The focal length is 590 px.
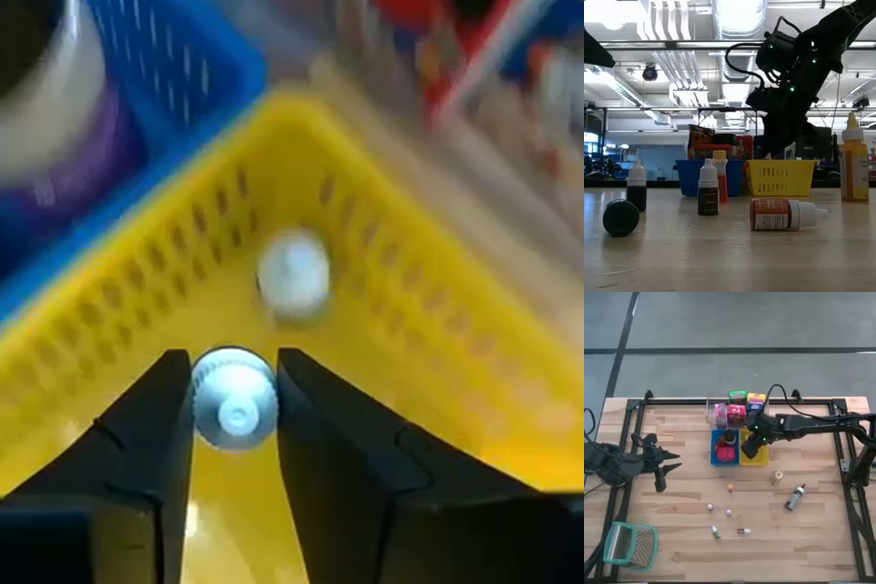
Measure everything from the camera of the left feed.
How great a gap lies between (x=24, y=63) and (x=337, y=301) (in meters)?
0.111

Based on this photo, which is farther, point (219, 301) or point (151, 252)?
point (219, 301)

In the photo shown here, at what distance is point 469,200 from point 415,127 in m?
0.028

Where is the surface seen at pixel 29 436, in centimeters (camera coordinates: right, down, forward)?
(-7.7, 4.3, 16.4)

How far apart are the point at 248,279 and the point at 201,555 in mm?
80

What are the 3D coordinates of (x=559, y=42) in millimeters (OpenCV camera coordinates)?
(58, -55, 139)

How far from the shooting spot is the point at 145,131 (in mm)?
182

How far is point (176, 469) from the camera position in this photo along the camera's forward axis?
74mm

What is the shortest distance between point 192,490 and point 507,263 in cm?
11.3

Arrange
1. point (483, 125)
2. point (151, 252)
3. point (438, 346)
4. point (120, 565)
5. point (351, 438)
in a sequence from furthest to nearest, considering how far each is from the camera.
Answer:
point (483, 125), point (438, 346), point (151, 252), point (351, 438), point (120, 565)

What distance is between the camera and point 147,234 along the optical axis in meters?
0.124

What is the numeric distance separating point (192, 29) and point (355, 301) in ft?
0.274

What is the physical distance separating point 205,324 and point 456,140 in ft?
0.307

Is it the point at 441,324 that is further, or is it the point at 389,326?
the point at 389,326

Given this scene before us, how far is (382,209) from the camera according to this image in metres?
0.130

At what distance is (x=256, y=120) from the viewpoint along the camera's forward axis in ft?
0.418

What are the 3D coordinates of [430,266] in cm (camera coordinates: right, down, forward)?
(2.9, -0.5, 13.2)

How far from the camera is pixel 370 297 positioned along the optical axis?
0.163m

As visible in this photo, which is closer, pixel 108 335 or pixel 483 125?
pixel 108 335

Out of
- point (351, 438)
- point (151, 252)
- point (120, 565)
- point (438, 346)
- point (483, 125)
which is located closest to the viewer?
point (120, 565)

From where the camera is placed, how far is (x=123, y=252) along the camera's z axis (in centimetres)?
12.3

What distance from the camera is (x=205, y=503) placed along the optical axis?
0.550 ft

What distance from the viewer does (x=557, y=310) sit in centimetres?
18.3
